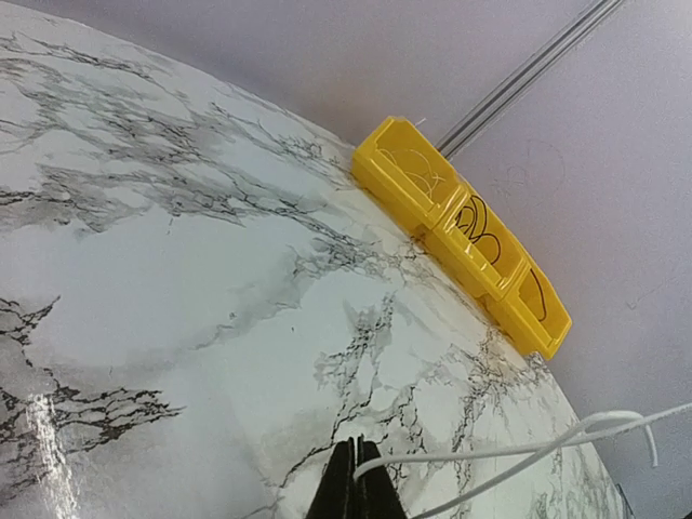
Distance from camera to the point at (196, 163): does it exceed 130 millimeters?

yep

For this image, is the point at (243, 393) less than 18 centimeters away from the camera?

yep

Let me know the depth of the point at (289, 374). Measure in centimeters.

15.7 centimeters, roughly.

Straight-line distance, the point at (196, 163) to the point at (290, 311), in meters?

0.112 meters

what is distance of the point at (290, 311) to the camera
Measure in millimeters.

186 millimeters from the camera.

